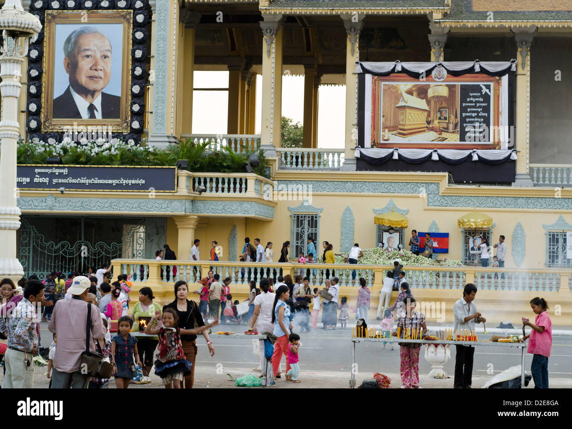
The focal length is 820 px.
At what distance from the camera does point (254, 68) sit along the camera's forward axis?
41004mm

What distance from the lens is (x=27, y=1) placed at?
31522 millimetres

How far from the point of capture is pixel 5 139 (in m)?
14.7

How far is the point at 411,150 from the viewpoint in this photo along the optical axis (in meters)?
29.9

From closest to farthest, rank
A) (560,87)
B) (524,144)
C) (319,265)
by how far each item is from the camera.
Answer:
(319,265) < (524,144) < (560,87)

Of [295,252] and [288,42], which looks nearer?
[295,252]

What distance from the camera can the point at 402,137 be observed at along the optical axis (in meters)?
30.1

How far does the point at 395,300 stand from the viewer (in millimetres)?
23962

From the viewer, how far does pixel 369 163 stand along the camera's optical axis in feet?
98.7

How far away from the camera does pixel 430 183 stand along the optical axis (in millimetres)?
29504

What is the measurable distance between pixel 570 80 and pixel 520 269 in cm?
1414

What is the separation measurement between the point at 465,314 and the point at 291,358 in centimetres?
298

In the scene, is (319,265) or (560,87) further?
(560,87)

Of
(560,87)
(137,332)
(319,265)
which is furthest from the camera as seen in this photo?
(560,87)

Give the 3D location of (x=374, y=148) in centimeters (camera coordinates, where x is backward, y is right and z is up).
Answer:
(-3010, 323, 243)

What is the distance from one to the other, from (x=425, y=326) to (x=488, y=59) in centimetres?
2491

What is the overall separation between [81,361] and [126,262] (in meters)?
15.4

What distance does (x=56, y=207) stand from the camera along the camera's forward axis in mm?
27548

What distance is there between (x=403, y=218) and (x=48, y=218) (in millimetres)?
12975

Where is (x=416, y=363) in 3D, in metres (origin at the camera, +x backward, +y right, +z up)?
(-12.67, 2.02, -2.30)

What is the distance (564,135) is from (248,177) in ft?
51.4

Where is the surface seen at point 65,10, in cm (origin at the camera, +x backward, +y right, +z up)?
(-3117, -838, 774)

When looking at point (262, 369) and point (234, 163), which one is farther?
point (234, 163)
